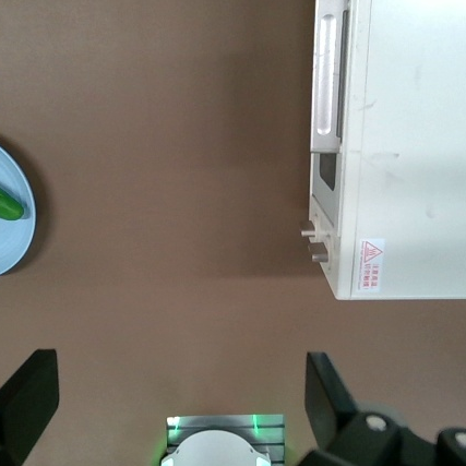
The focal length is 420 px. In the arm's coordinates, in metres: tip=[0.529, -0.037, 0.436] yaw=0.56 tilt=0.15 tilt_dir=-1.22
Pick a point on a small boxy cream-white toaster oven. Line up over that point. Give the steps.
Small boxy cream-white toaster oven: at (451, 121)
Spot straight below the gripper: (220, 160)
Error right in the image ~ 0.202 m
Error up in the image ~ 0.064 m
Image right, in the arm's axes = (cos(yaw), sin(yaw)) = (cos(0.56), sin(0.56)) = (0.847, 0.531)
Image up, in the arm's axes = (-sin(yaw), cos(yaw)) = (-0.531, 0.847)
Move = error right * image right + error up * image up = 0.202 * (0.847, 0.531) + 0.064 * (-0.531, 0.847) = (0.137, 0.161) m
Target = tip + move = (0.529, -0.037) + (0.137, 0.161) = (0.666, 0.124) m
Distance to move = sqrt(0.137**2 + 0.161**2) = 0.211 m
Lined up already (within 0.02 m)? 0.211 >= 0.02, so no
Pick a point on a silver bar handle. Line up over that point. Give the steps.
Silver bar handle: at (330, 81)
Spot straight below the gripper: (220, 160)
Error right in the image ~ 0.102 m
Error up in the image ~ 0.098 m
Image right, in the arm's axes = (cos(yaw), sin(yaw)) = (cos(0.56), sin(0.56)) = (0.847, 0.531)
Image up, in the arm's axes = (-sin(yaw), cos(yaw)) = (-0.531, 0.847)
Move = error right * image right + error up * image up = 0.102 * (0.847, 0.531) + 0.098 * (-0.531, 0.847) = (0.034, 0.137) m
Target = tip + move = (0.529, -0.037) + (0.034, 0.137) = (0.563, 0.100) m
Distance to move = sqrt(0.034**2 + 0.137**2) = 0.141 m
Lined up already (within 0.02 m)? 0.141 >= 0.02, so no
